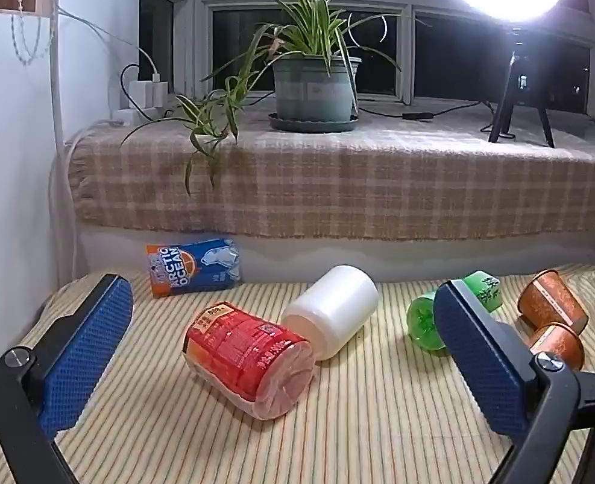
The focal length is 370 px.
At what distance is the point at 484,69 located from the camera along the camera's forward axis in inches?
43.50

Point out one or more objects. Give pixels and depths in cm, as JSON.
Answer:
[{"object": "red-labelled plastic jar", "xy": [246, 352], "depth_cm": 28.6}]

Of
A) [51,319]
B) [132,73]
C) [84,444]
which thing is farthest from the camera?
[132,73]

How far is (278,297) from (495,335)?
0.42m

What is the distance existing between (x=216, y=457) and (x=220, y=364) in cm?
8.4

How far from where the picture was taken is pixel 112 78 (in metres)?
0.59

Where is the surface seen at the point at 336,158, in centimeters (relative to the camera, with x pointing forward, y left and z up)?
(46.6, -5.0, 10.6)

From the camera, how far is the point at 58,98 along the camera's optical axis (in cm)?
43.7

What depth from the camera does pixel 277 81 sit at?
0.55 meters

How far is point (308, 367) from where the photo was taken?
325 mm

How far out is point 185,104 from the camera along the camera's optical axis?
0.44 m

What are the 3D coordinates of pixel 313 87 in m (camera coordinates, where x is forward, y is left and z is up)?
(0.518, -0.025, 0.227)

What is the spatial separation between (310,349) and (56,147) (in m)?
0.46

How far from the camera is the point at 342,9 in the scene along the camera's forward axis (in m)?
1.01

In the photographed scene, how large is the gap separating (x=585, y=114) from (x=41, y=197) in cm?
179.0

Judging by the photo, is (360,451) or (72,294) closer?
(360,451)

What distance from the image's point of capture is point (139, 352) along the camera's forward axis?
0.37m

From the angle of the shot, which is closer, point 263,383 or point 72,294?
point 263,383
